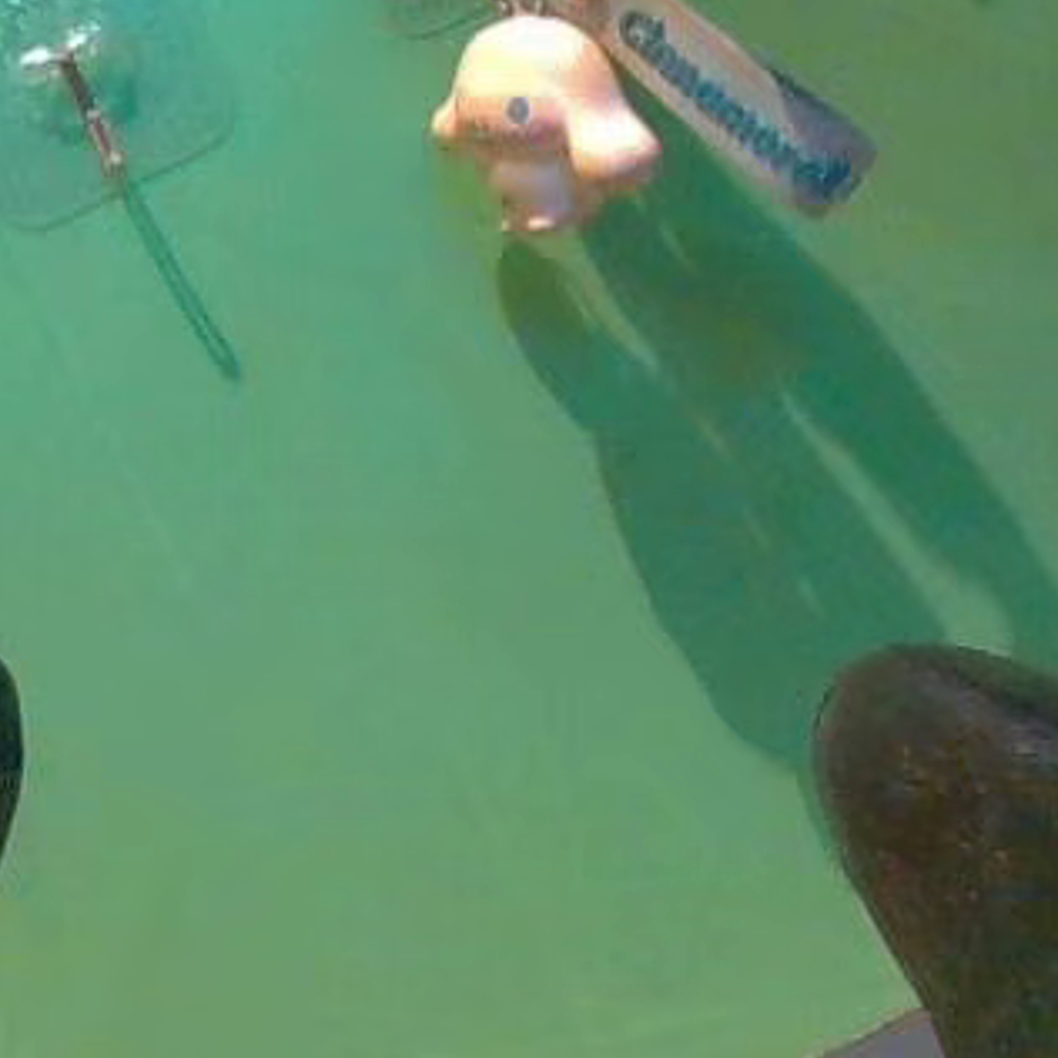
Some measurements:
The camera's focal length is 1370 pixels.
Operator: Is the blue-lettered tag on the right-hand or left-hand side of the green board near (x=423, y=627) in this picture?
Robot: right
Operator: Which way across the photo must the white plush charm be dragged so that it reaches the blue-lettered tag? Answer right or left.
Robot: right
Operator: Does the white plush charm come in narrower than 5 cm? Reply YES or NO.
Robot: YES
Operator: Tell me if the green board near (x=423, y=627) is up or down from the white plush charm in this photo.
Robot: down
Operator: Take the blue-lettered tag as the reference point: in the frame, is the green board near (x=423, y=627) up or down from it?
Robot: down
